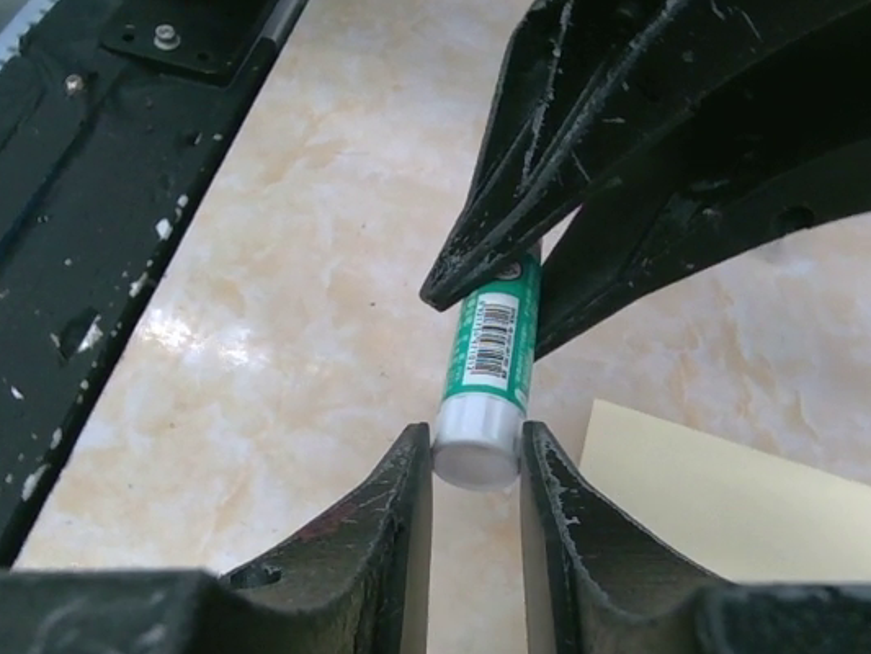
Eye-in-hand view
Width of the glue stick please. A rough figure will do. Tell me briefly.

About 2 centimetres.

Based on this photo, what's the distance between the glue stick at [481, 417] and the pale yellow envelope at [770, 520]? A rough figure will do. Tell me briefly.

Roughly 22 centimetres.

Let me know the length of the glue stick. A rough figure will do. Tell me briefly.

About 5 centimetres.

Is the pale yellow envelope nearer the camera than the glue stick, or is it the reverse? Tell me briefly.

Should be the glue stick.

